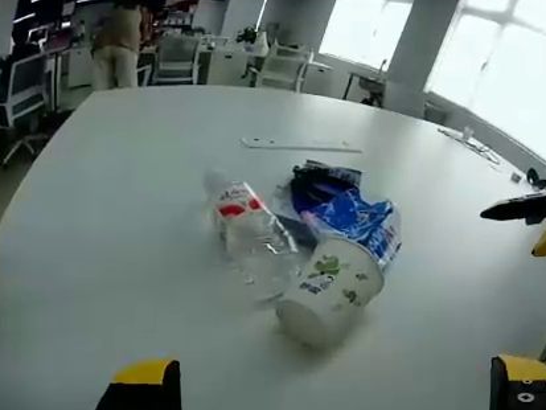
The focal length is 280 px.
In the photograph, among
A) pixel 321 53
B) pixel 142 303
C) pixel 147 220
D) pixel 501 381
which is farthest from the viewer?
pixel 321 53

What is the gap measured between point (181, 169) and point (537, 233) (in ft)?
2.946

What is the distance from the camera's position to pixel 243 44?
3.215 meters

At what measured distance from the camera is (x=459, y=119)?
2.177m

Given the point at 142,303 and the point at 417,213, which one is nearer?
the point at 142,303

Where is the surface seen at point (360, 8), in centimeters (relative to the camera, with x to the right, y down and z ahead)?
(106.7, -298.4, 324.9)

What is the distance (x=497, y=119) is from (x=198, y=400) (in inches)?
110.24

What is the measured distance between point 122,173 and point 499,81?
284.2 centimetres

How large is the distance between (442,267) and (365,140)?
49.0 cm

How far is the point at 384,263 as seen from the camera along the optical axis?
307 millimetres

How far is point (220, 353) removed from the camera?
196 mm

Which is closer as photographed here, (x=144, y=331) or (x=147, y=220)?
(x=144, y=331)

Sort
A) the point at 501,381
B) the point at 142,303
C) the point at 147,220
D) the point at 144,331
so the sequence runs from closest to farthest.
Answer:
the point at 501,381
the point at 144,331
the point at 142,303
the point at 147,220

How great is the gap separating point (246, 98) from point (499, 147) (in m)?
2.243

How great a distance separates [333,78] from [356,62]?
46.1 cm

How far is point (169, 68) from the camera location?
101.81 inches

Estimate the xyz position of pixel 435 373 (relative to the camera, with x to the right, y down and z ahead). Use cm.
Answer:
(14.5, 15.6, 19.0)

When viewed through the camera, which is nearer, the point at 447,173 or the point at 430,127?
the point at 447,173

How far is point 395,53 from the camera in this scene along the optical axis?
9.053 feet

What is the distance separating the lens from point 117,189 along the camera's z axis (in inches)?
14.01

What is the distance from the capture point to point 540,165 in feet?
4.790

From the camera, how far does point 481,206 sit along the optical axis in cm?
55.1

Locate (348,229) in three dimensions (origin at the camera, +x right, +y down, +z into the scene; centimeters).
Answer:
(8.6, 2.7, 30.8)
